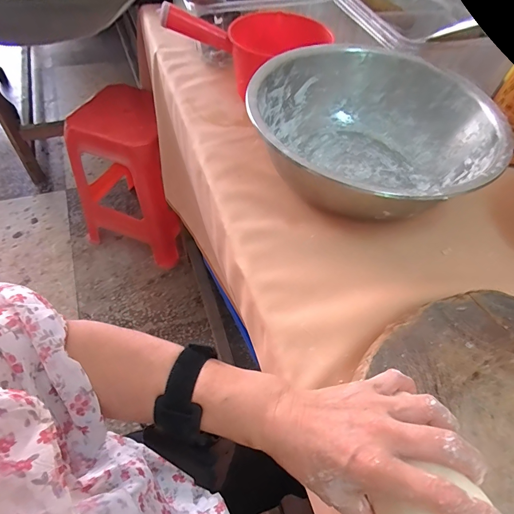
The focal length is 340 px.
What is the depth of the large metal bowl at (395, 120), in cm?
49.2
